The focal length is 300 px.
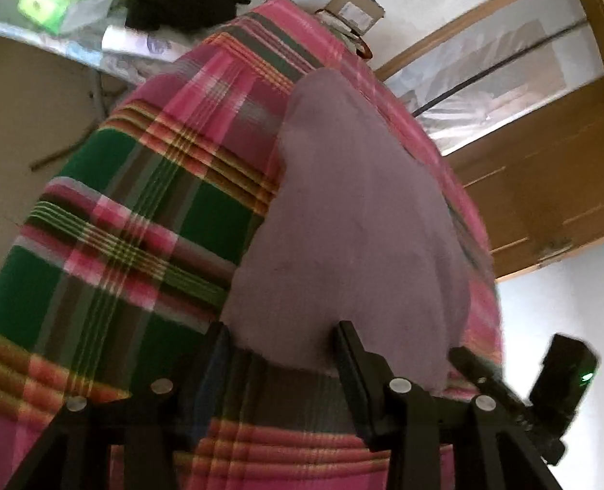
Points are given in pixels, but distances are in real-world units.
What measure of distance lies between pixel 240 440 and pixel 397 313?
0.110 metres

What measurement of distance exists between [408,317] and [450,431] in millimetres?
111

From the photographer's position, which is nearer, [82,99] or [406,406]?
[406,406]

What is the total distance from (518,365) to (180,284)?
1.517m

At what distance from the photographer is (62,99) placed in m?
0.674

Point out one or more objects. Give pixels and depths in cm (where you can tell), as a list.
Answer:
- cluttered bench (44,38)
- plaid bedspread (131,222): 11.9 cm
- mauve garment (348,222)
- green tissue box (59,5)
- wooden door (566,173)

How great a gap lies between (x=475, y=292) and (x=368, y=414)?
480 millimetres

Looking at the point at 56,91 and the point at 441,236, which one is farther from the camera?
the point at 56,91

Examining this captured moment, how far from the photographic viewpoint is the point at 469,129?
1644 mm

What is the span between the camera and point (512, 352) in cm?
109.2

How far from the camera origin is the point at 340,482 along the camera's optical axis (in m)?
0.147

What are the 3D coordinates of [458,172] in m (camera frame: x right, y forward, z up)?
(0.992, 1.650, 0.459)

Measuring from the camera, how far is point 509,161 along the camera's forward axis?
4.421ft

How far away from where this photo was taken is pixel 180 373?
7.9 cm

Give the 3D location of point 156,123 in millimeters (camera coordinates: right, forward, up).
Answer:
(-81, 143, 70)

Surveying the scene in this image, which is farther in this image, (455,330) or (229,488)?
(455,330)

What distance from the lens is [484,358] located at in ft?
1.340

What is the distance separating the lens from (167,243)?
5.10 inches
